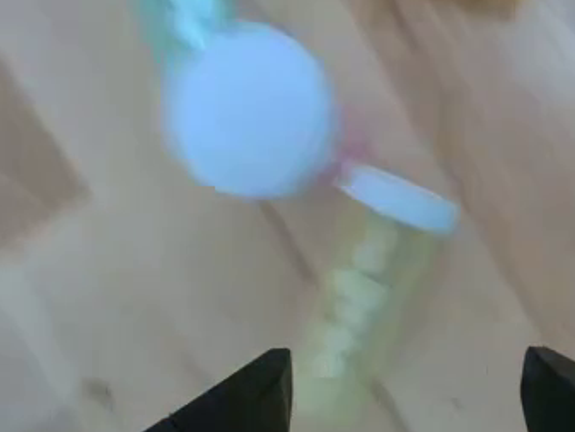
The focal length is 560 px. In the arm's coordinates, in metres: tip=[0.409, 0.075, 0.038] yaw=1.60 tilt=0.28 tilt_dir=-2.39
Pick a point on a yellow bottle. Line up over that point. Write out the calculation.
Yellow bottle: pixel (355, 301)
Spot straight below the gripper: (424, 321)
Gap right in the picture: about -0.019 m
Gap up in the picture: about 0.006 m
Picture right, in the arm's axes = (cos(yaw), sin(yaw)) = (cos(1.60), sin(1.60)) = (-0.029, 1.000)
Picture up, in the arm's axes = (-sin(yaw), cos(yaw)) = (-1.000, -0.029)
Move = gap right * picture right + gap up * picture up = -0.019 * (-0.029, 1.000) + 0.006 * (-1.000, -0.029) = (-0.005, -0.019) m
Goal = tip + move = (0.409, 0.075) + (-0.005, -0.019) = (0.404, 0.056) m
Distance to move = sqrt((-0.005)^2 + (-0.019)^2) = 0.01965 m
Lined up already (within 0.02 m)? 0.01965 < 0.02, so yes
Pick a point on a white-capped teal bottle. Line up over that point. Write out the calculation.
White-capped teal bottle: pixel (246, 106)
Spot straight below the gripper: (424, 321)
Gap right in the picture: about -0.024 m
Gap up in the picture: about 0.048 m
Picture right, in the arm's axes = (cos(yaw), sin(yaw)) = (cos(1.60), sin(1.60)) = (-0.029, 1.000)
Picture up, in the arm's axes = (-sin(yaw), cos(yaw)) = (-1.000, -0.029)
Move = gap right * picture right + gap up * picture up = -0.024 * (-0.029, 1.000) + 0.048 * (-1.000, -0.029) = (-0.047, -0.025) m
Goal = tip + move = (0.409, 0.075) + (-0.047, -0.025) = (0.362, 0.050) m
Distance to move = sqrt((-0.047)^2 + (-0.025)^2) = 0.053 m
Lined up already (within 0.02 m)? 0.053 >= 0.02, so no
